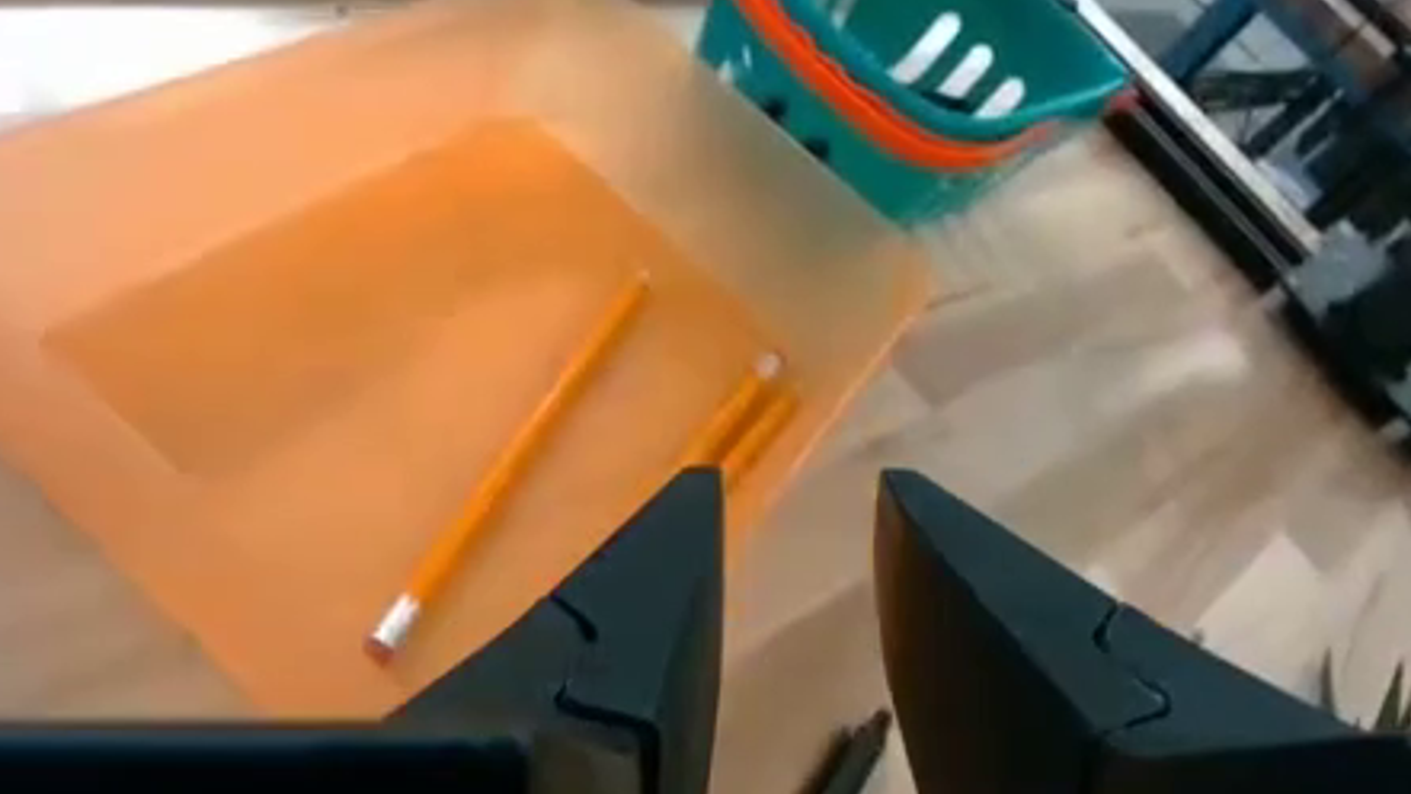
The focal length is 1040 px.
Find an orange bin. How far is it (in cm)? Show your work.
Location: (270, 270)
Edges: (43, 488), (790, 144)
Apparent size = sqrt((790 - 43)**2 + (488 - 144)**2) = 822 px
True size ~ 26.0 cm
Distance = focal length * true size / apparent size = 1040 * 26.0 / 822 = 32.9 cm
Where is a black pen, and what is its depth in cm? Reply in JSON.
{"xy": [859, 747], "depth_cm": 31.3}
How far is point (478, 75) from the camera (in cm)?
38.6
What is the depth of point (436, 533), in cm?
29.5
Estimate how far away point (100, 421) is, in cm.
20.8
